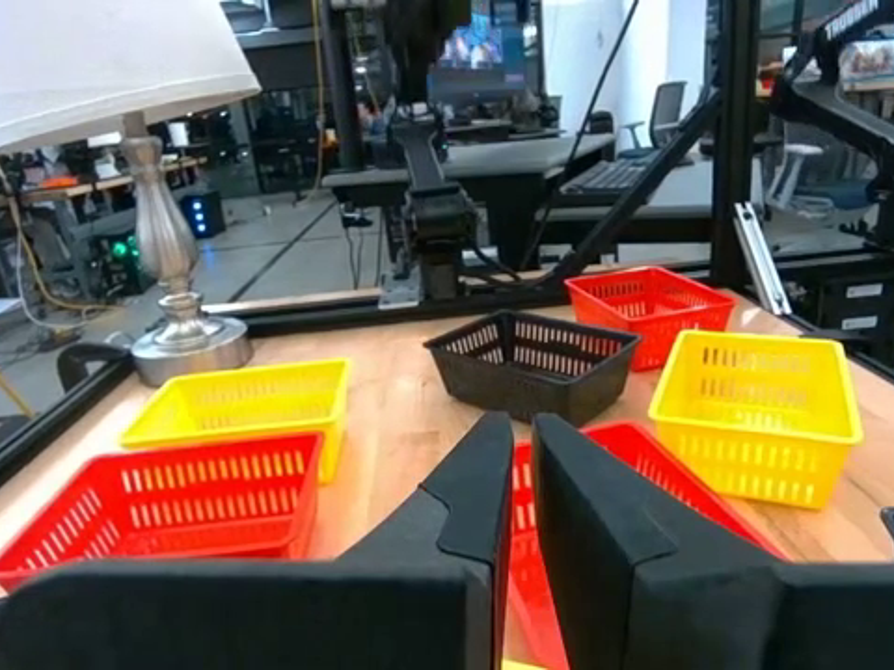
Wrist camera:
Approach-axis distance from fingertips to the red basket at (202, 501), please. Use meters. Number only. 0.23
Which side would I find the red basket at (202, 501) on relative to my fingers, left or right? left
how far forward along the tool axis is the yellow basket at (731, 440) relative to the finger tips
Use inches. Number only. 8
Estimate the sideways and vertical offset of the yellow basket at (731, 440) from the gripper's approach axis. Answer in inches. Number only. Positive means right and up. [6, -5]
